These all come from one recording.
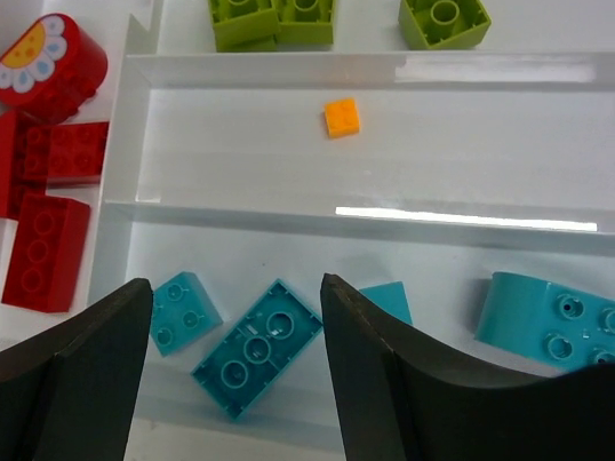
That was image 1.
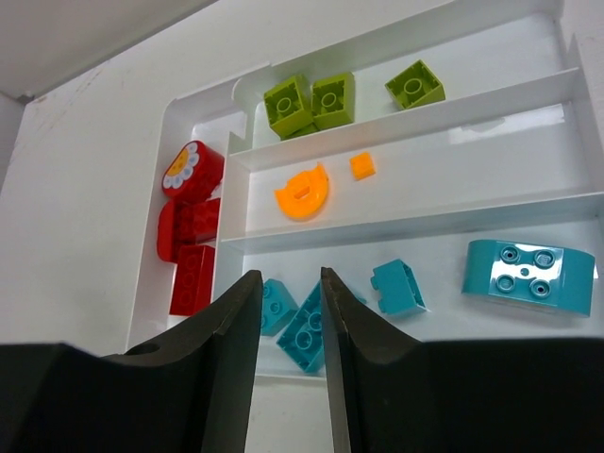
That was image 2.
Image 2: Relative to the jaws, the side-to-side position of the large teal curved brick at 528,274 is 12 centimetres to the right.
